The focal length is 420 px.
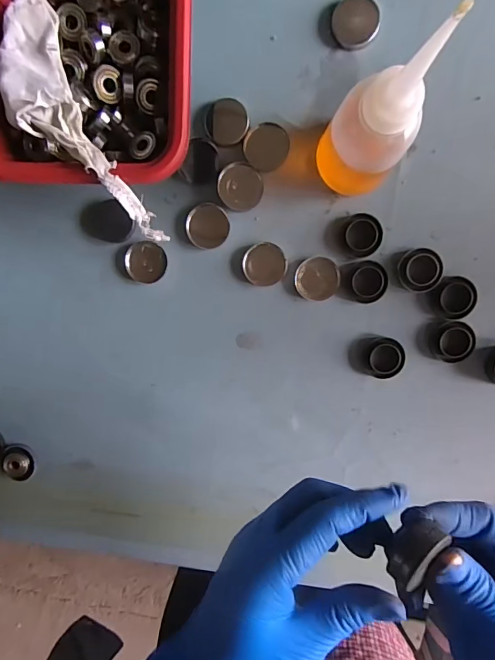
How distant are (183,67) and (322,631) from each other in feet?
1.074

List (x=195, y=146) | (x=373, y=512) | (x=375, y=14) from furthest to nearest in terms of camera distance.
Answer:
(x=195, y=146), (x=375, y=14), (x=373, y=512)

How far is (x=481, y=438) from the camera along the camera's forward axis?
346mm

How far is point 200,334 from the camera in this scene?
350 mm

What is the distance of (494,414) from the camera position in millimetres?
343

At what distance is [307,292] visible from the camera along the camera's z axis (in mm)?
342

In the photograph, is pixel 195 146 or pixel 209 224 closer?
pixel 209 224

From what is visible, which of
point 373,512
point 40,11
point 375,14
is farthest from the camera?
point 375,14

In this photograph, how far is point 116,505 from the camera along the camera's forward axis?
372 mm

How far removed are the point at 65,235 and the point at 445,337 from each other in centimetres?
31.8

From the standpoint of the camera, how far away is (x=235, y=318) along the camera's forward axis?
0.346 metres

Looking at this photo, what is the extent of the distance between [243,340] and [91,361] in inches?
5.29

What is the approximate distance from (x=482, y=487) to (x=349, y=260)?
21.8 cm

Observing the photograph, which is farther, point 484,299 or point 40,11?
point 484,299

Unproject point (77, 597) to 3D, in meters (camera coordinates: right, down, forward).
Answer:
(-0.484, 0.765, 1.111)

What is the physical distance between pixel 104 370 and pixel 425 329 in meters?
0.270

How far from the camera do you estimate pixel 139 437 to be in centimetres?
36.1

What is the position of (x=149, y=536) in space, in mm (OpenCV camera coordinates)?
(-91, 192, 368)

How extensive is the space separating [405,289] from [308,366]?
0.314 feet

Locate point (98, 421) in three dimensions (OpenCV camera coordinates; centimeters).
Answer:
(-13.4, 8.3, 36.1)

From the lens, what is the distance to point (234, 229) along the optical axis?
337 mm

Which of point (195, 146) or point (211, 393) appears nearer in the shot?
point (211, 393)

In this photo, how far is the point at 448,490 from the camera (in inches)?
13.72
